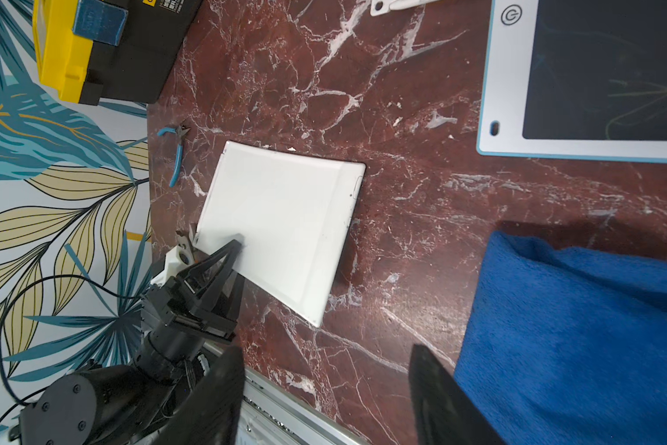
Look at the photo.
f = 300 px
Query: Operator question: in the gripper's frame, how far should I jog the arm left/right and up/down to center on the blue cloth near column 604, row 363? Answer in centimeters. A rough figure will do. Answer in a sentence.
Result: The gripper should go 16 centimeters to the right and 7 centimeters down.
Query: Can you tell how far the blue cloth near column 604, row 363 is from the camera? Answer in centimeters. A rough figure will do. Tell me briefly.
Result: It's roughly 17 centimeters from the lens.
